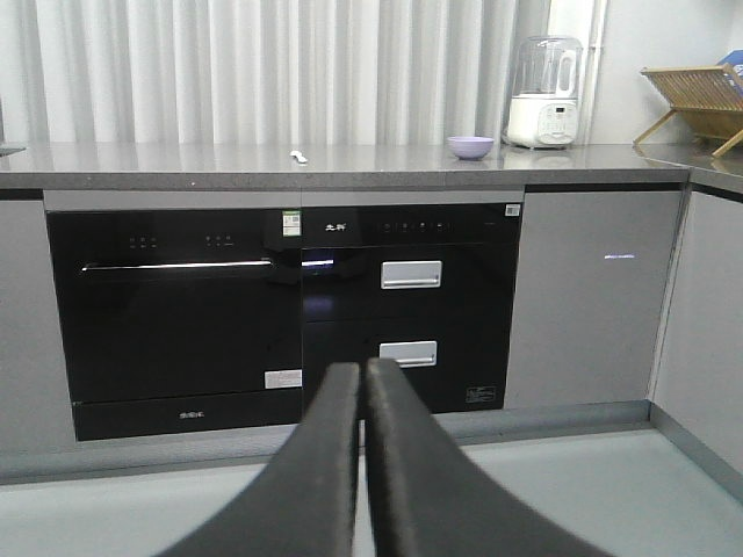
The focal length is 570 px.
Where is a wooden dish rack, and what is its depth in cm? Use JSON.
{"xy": [700, 102], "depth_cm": 192.2}
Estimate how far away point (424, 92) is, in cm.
202.0
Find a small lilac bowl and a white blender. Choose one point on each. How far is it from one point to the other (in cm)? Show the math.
Small lilac bowl: pixel (471, 145), depth: about 158.5 cm
White blender: pixel (543, 93), depth: about 192.8 cm
Difference across the image: about 38.6 cm
Depth difference = 192.8 - 158.5 = 34.3 cm
Distance = sqrt(difference across the image^2 + depth difference^2) = sqrt(38.6^2 + 34.3^2) = 51.6 cm
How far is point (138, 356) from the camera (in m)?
1.443
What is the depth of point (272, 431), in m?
1.587
